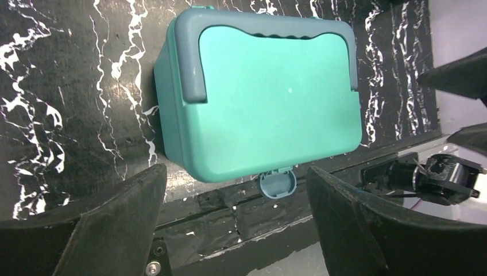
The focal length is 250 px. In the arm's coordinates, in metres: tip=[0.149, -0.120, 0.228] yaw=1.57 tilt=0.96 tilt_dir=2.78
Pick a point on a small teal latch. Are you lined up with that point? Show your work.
Small teal latch: pixel (278, 181)
Spot straight below the gripper: (200, 161)
Offset right in the picture ≈ 0.106 m
Offset up in the picture ≈ -0.030 m
Picture right, in the arm's axes = (cos(yaw), sin(yaw)) = (cos(1.57), sin(1.57)) = (0.001, 1.000)
Picture up, in the arm's axes = (-sin(yaw), cos(yaw)) = (-1.000, 0.001)
Move = offset right × picture right + offset up × picture up = 0.106 × (0.001, 1.000) + (-0.030) × (-1.000, 0.001) = (0.030, 0.106) m
New position = tip + move = (0.149, -0.120) + (0.030, 0.106) = (0.179, -0.014) m
Distance to move = √(0.030² + 0.106²) = 0.110 m
Lined up (within 0.02 m)? 0.110 ≥ 0.02, so no
